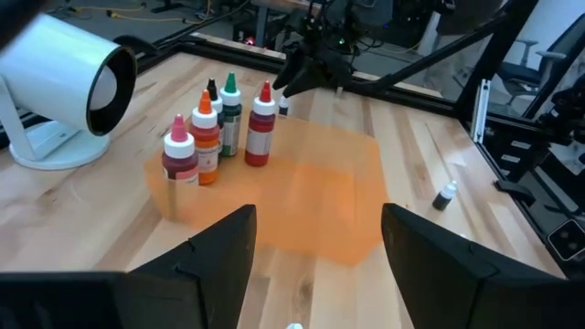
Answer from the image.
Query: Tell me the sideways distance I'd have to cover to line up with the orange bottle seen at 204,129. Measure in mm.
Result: 111 millimetres to the left
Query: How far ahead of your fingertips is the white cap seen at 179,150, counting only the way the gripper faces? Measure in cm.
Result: 16.5 centimetres
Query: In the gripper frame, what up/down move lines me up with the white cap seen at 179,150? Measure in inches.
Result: 0.9 inches down
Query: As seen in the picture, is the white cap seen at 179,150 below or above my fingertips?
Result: Above
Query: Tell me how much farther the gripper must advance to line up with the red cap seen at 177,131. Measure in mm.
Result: 169 millimetres
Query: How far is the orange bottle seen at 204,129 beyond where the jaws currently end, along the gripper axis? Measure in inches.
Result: 8.9 inches
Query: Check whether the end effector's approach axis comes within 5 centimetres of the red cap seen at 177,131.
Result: No
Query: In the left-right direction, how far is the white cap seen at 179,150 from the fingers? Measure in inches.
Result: 4.6 inches to the left
